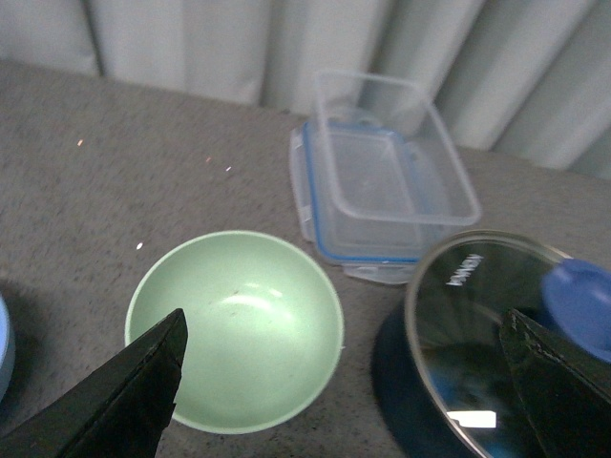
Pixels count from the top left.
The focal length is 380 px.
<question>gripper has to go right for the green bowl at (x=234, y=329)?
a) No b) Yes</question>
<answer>a) No</answer>
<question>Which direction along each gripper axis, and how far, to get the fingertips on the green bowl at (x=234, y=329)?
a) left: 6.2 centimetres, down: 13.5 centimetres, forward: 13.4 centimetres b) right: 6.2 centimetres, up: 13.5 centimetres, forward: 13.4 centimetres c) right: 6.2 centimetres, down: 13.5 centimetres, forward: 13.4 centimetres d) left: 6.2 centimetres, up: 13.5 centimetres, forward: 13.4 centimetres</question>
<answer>a) left: 6.2 centimetres, down: 13.5 centimetres, forward: 13.4 centimetres</answer>
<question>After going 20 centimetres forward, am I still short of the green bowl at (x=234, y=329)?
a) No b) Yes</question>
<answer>a) No</answer>
